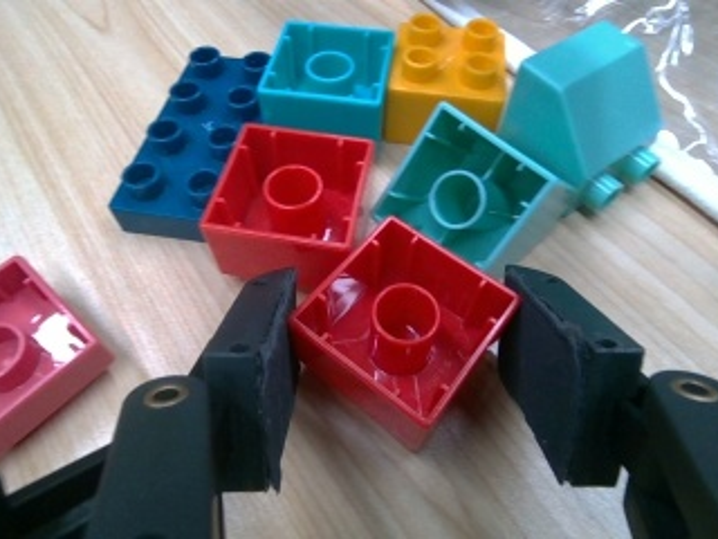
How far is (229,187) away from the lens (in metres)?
0.11

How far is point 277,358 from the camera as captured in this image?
0.07m

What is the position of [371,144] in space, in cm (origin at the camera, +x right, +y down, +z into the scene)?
(0.3, -2.9, 11.2)

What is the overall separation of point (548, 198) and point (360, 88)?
64mm

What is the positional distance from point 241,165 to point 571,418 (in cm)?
8.6

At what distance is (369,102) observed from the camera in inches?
4.84

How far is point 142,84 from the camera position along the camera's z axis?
0.16 meters

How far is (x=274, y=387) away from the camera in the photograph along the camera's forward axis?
0.238 ft

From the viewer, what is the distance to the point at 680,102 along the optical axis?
156 millimetres

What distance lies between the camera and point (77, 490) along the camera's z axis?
0.06 m

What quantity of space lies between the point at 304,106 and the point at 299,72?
24 millimetres

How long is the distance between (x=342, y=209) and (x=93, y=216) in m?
0.07

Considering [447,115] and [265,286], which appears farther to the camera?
[447,115]

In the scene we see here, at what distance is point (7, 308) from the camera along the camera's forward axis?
0.11 metres

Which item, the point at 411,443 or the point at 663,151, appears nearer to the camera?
the point at 411,443

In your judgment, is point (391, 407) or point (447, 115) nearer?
point (391, 407)

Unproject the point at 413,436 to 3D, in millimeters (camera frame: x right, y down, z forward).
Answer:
(9, 27, 78)

